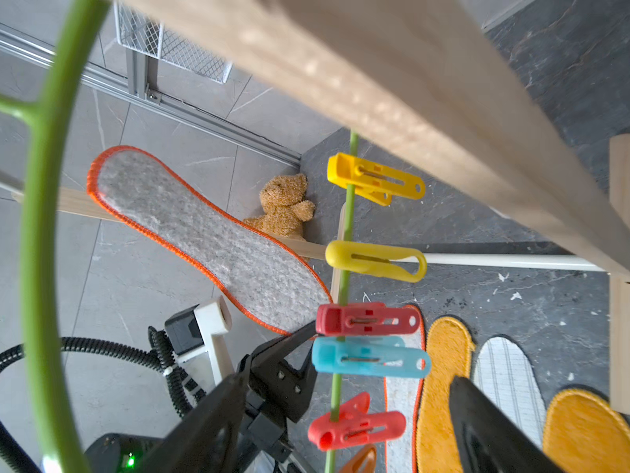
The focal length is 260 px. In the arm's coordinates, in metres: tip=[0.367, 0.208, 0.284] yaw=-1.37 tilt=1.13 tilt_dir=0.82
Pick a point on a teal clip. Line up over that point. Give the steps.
Teal clip: at (360, 355)
Where the gripper would land: (568, 362)
Gap right in the image ≈ -0.022 m
Gap up in the image ≈ 0.009 m
Image right, in the arm's axes = (cos(yaw), sin(yaw)) = (cos(-1.37), sin(-1.37)) = (0.199, -0.980)
Image up, in the arm's axes = (-sin(yaw), cos(yaw)) = (0.980, 0.199)
Move = gap right * image right + gap up * image up = -0.022 * (0.199, -0.980) + 0.009 * (0.980, 0.199) = (0.004, 0.023) m
Goal = tip + move = (0.367, 0.208) + (0.004, 0.023) = (0.371, 0.231) m
Length of the move = sqrt(0.004^2 + 0.023^2) = 0.023 m
Lined up before the move (within 0.02 m)? 0.023 >= 0.02, so no
